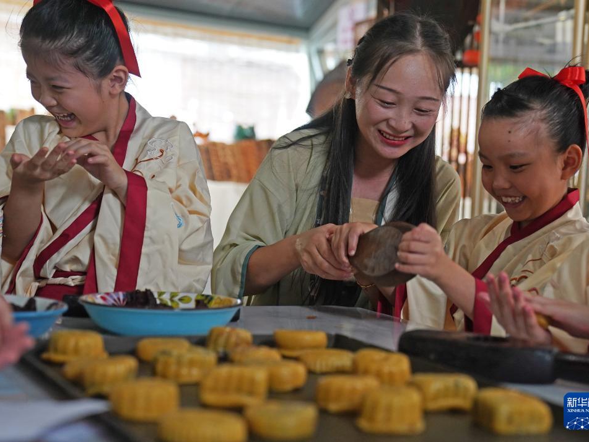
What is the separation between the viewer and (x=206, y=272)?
1.81 metres

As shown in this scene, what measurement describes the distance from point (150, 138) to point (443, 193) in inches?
35.3

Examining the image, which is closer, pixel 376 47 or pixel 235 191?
pixel 376 47

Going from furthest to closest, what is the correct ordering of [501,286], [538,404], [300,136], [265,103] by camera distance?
[265,103] > [300,136] > [501,286] > [538,404]

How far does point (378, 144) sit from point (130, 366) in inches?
50.4

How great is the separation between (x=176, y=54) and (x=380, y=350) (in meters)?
6.01

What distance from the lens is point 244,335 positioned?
938mm

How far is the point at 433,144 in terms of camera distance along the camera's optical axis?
205 centimetres

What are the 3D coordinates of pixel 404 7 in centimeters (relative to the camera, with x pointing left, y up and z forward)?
(-53, 104, 331)

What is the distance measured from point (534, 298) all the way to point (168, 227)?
892mm

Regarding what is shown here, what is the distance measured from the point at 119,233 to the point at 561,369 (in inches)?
43.6

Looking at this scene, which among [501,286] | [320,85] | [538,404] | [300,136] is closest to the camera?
[538,404]

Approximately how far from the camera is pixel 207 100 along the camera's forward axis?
665cm

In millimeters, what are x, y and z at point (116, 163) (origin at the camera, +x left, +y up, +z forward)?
(417, 135, 1600)

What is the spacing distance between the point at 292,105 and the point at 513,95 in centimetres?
563

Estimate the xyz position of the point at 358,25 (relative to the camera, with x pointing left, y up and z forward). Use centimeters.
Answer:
(-60, 184, 643)

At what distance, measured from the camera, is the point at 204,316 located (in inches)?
41.5

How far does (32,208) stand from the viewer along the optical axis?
1648 mm

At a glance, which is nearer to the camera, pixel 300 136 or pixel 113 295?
pixel 113 295

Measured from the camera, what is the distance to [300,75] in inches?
287

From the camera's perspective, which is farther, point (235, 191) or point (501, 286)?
point (235, 191)

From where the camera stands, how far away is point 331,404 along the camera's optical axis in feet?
2.25

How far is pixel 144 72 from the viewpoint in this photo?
6339 mm
